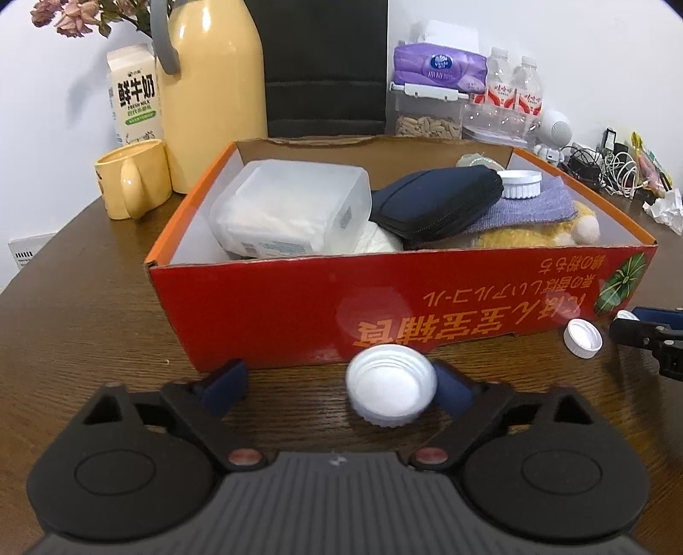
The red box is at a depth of 13.0 centimeters.
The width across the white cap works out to 4.1 centimeters.
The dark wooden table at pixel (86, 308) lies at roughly 19.6 centimeters from the camera.
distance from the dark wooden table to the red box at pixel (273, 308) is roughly 18.9 centimeters
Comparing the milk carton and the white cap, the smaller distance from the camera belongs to the white cap.
